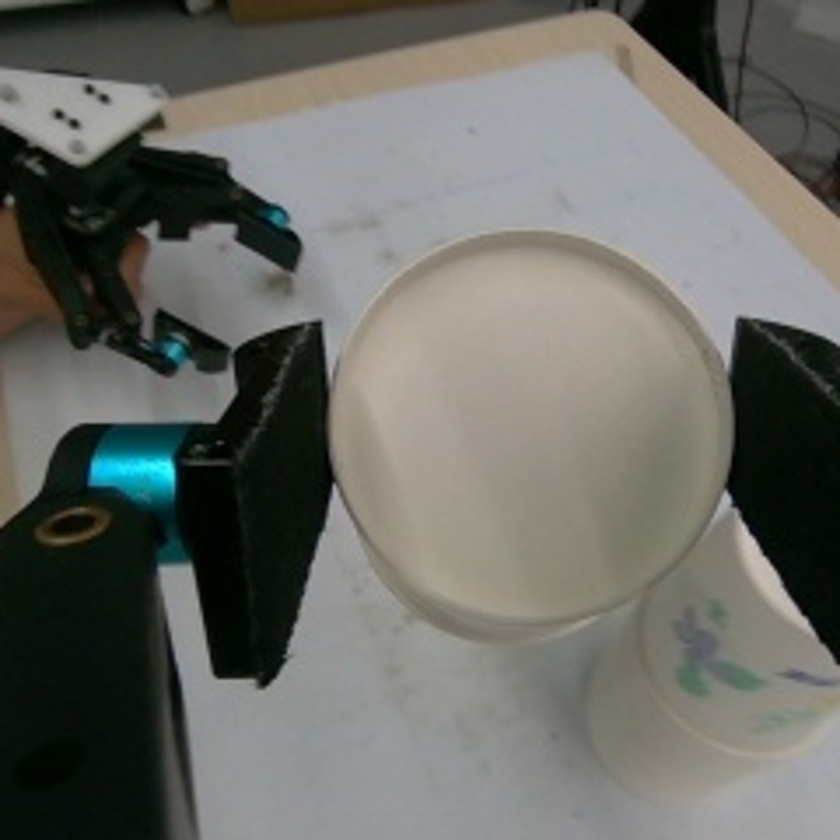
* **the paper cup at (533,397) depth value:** 10.5 cm
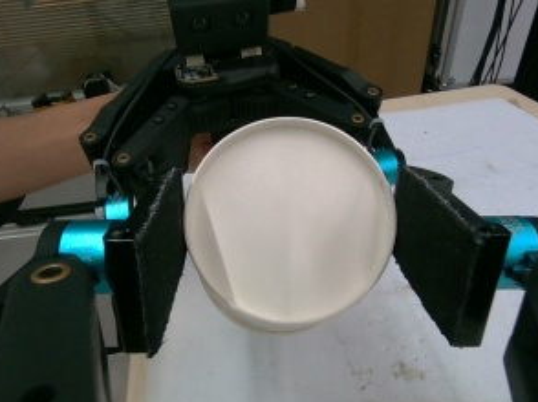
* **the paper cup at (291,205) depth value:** 10.2 cm
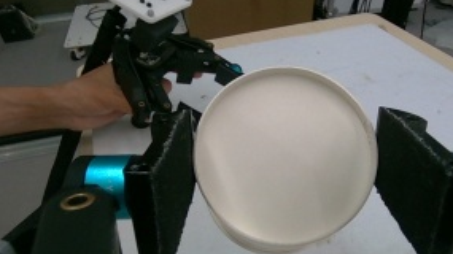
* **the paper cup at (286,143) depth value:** 10.5 cm
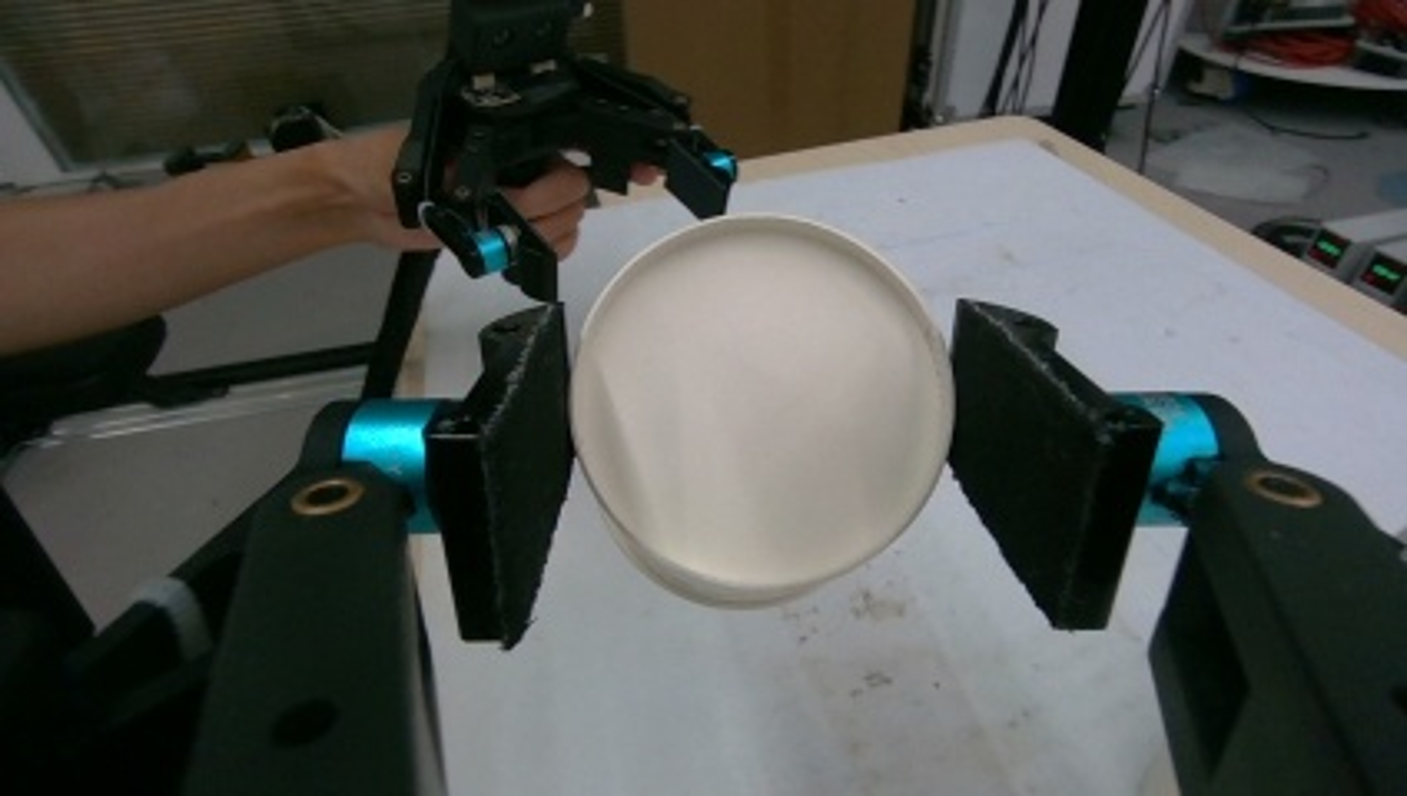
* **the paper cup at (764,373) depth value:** 10.4 cm
